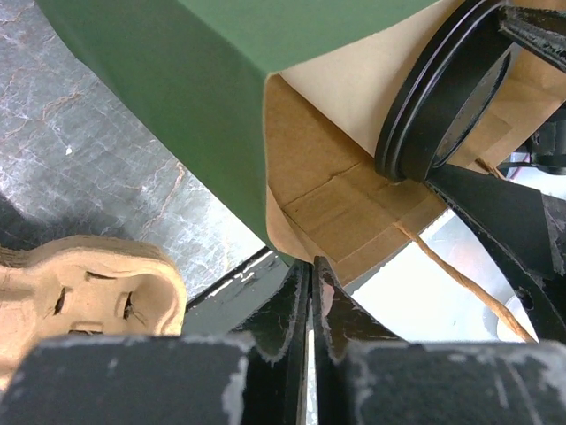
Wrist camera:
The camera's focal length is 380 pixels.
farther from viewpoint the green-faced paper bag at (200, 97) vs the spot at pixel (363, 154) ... The spot at pixel (363, 154).
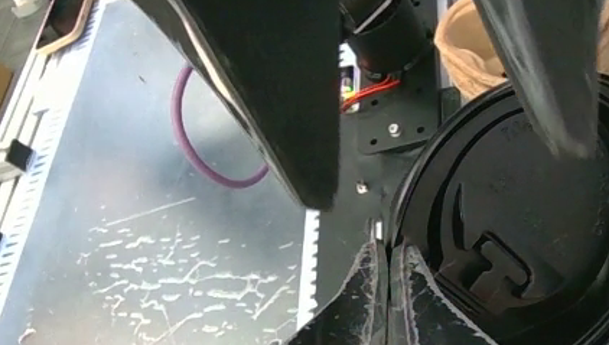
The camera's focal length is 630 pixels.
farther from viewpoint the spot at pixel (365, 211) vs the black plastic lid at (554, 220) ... The spot at pixel (365, 211).
